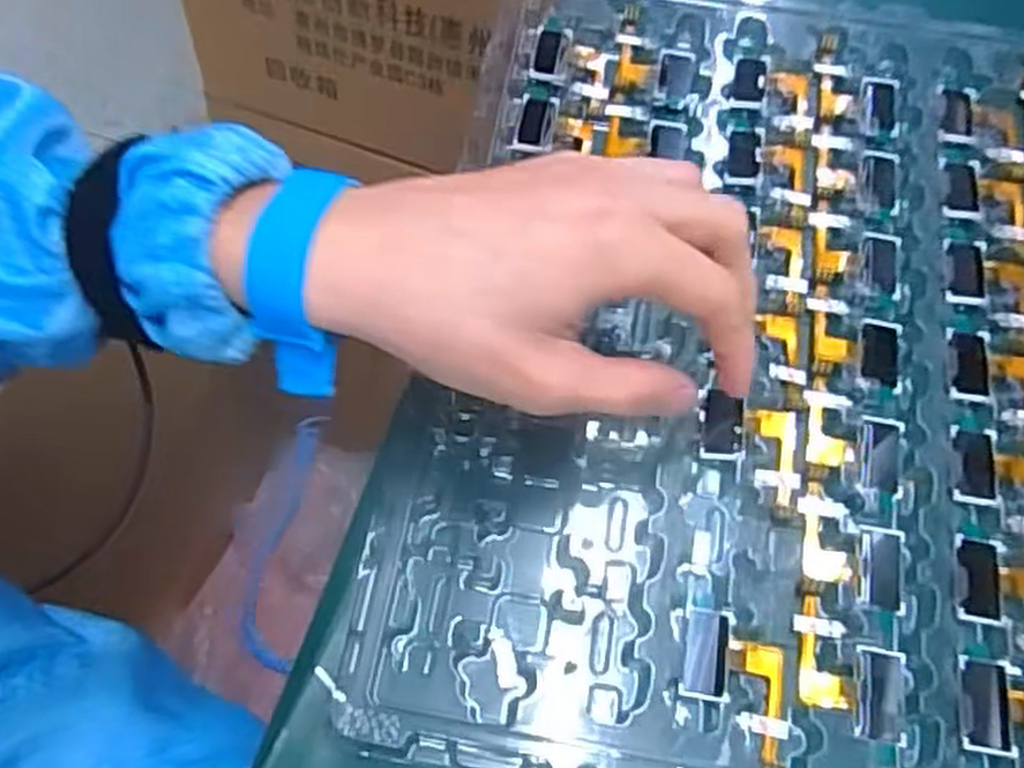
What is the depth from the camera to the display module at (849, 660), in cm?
30.5
